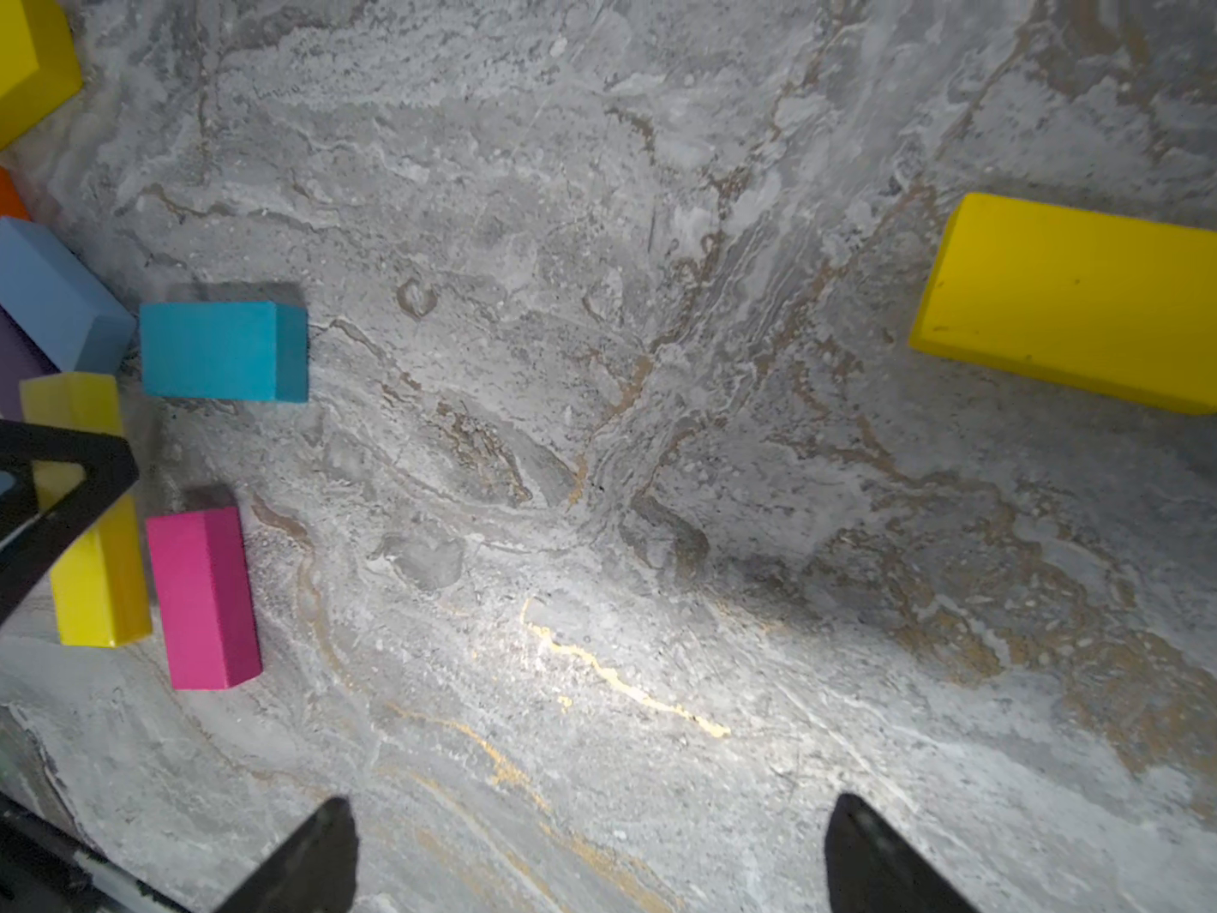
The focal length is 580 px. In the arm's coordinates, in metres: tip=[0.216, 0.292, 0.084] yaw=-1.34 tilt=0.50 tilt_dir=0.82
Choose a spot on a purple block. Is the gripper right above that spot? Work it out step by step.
Purple block: pixel (2, 355)
Going straight down, the gripper lands at: (676, 675)
Offset right in the image: about -0.264 m
Offset up in the image: about 0.095 m
Image right, in the arm's axes = (cos(yaw), sin(yaw)) = (cos(-1.34), sin(-1.34)) = (0.229, -0.973)
Image up, in the arm's axes = (-sin(yaw), cos(yaw)) = (0.973, 0.229)
Move = offset right * image right + offset up * image up = -0.264 * (0.229, -0.973) + 0.095 * (0.973, 0.229) = (0.032, 0.279) m
Target = tip + move = (0.216, 0.292) + (0.032, 0.279) = (0.248, 0.571) m
Distance to move = sqrt(0.032^2 + 0.279^2) = 0.281 m
Lined up (within 0.02 m)? 0.281 >= 0.02, so no
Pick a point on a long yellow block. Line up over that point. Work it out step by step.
Long yellow block: pixel (99, 587)
Going straight down, the gripper lands at: (676, 675)
Offset right in the image: about -0.205 m
Offset up in the image: about 0.014 m
Image right, in the arm's axes = (cos(yaw), sin(yaw)) = (cos(-1.34), sin(-1.34)) = (0.229, -0.973)
Image up, in the arm's axes = (-sin(yaw), cos(yaw)) = (0.973, 0.229)
Move = offset right * image right + offset up * image up = -0.205 * (0.229, -0.973) + 0.014 * (0.973, 0.229) = (-0.033, 0.203) m
Target = tip + move = (0.216, 0.292) + (-0.033, 0.203) = (0.183, 0.495) m
Distance to move = sqrt((-0.033)^2 + 0.203^2) = 0.206 m
Lined up to begin with (within 0.02 m)? 0.206 >= 0.02, so no
